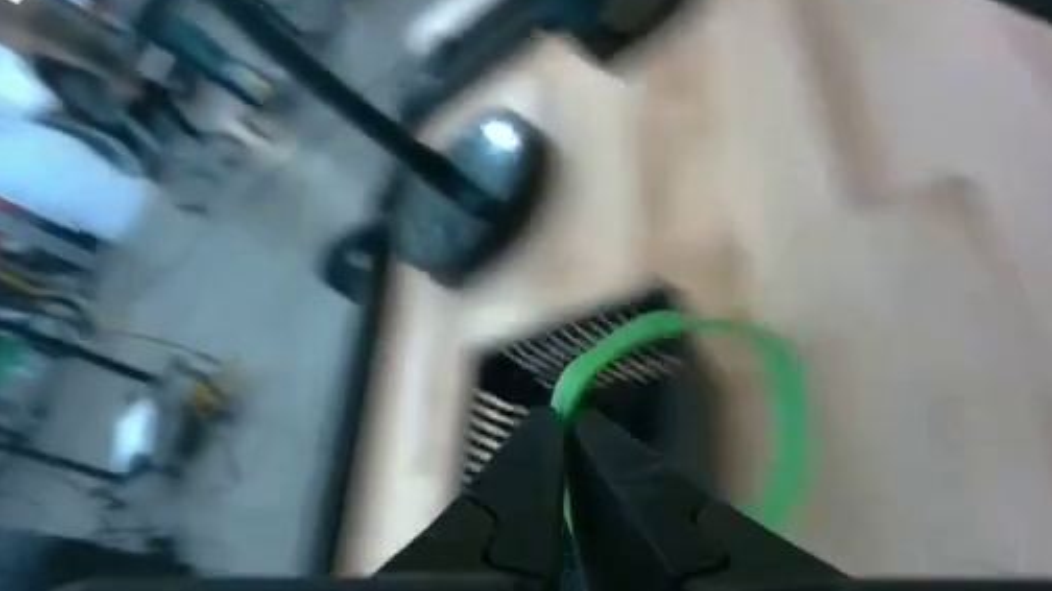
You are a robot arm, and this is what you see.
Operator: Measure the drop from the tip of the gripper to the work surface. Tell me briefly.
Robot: The tool tip's height over the work surface is 16.1 cm.
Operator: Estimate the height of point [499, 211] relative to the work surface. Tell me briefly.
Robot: Relative to the work surface, the height of point [499, 211] is 2.3 cm.
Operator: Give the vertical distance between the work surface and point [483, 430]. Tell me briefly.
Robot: Measured up from the work surface, point [483, 430] is at 4.2 cm.
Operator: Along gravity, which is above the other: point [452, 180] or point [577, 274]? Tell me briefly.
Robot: The one that's higher is point [452, 180].
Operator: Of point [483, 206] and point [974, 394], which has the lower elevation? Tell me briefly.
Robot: The one that's lower is point [974, 394].
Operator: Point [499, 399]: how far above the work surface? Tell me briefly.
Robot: Point [499, 399] is 3.8 cm above the work surface.
